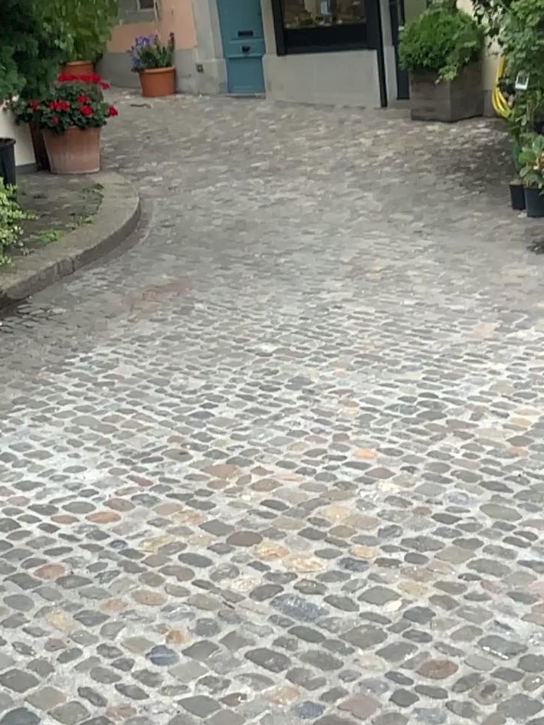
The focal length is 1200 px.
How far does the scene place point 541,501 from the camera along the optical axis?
392 centimetres

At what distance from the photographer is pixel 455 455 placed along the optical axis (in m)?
4.36

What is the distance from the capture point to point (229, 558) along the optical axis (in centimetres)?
368

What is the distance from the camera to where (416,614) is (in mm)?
3246

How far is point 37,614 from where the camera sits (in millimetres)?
3398

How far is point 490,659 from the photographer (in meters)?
2.98

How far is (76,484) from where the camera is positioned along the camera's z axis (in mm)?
4375
